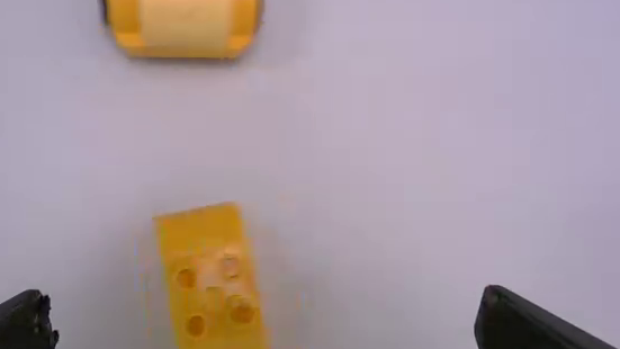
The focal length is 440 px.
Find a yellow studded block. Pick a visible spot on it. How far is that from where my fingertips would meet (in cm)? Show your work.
Where the fingertips would meet: pixel (264, 314), depth ≈ 9.5 cm
Yellow studded block: pixel (221, 333), depth ≈ 15.2 cm
Forward = object depth - fingertip depth = 15.2 - 9.5 = 5.7 cm
Right of the fingertips ≈ -1.5 cm
Down from the fingertips ≈ 2.8 cm
Total distance = √(forward² + right² + down²) = √(5.7² + (-1.5)² + 2.8²) = 6.5 cm
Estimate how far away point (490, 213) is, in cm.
20.8
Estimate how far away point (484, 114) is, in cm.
21.6
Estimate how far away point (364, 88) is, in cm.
20.5
